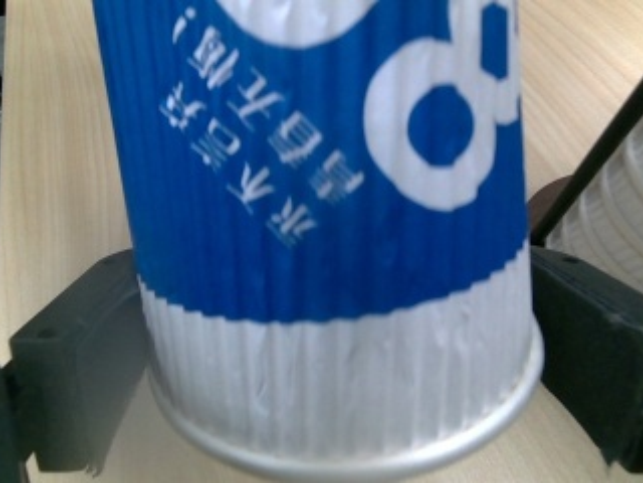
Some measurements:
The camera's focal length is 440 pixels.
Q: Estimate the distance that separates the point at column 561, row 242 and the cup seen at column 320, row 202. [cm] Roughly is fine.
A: It comes to 17cm.
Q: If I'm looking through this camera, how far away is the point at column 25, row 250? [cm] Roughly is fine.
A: 21cm from the camera.
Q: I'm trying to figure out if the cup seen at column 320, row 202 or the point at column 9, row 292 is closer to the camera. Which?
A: The cup seen at column 320, row 202 is nearer the lens.
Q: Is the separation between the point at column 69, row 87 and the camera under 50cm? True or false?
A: true
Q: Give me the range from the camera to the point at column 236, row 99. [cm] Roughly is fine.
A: That's 4cm.
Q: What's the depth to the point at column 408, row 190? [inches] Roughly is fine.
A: About 2in from the camera.
